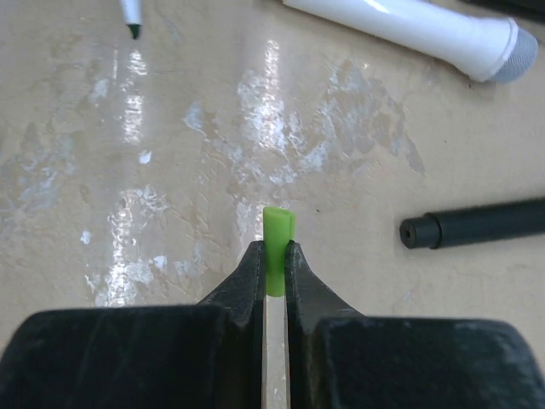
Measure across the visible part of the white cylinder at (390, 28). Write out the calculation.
Real span: about 16.5 cm
Edges: (307, 12), (510, 53)
Span in pixels = sqrt((510 - 307)^2 + (53 - 12)^2) = 207 px
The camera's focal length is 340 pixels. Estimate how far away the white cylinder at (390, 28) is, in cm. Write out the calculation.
Distance from the camera = focal length * real span / span in pixels = 340 * 16.5 / 207 = 27.1 cm
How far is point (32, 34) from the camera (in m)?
0.235
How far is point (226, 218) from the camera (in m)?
0.255
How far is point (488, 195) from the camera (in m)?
0.304
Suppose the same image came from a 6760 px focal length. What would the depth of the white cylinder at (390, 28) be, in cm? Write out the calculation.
Distance from the camera = focal length * real span / span in pixels = 6760 * 16.5 / 207 = 538.8 cm
